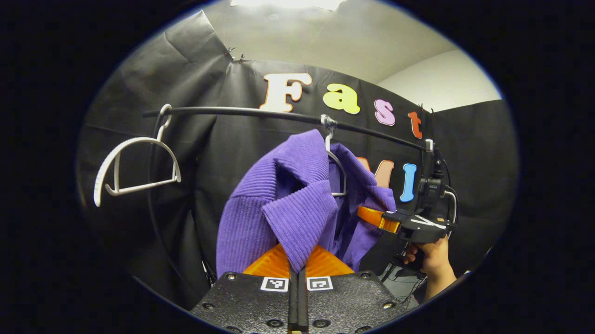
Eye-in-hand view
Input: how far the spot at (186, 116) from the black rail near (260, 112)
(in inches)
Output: Estimated: 15.1in.
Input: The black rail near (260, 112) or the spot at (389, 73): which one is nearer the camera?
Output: The black rail near (260, 112), it seems.
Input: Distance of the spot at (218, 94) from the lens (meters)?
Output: 0.576m.
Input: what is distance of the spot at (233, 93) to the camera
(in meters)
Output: 0.625m.
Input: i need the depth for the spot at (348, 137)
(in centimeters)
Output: Roughly 67.5cm.
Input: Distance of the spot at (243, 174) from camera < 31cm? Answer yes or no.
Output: no
